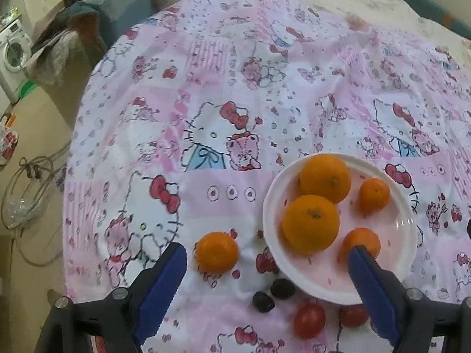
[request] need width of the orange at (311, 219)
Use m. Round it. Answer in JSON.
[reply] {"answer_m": 0.06}
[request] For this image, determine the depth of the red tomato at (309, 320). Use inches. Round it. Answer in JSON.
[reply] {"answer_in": 8}
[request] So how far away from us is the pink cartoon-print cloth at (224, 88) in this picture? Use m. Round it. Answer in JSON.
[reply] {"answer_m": 0.37}
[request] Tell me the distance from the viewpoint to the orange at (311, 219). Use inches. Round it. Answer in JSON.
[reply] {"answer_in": 9}
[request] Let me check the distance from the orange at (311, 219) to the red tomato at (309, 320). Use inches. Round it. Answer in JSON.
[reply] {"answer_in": 4}
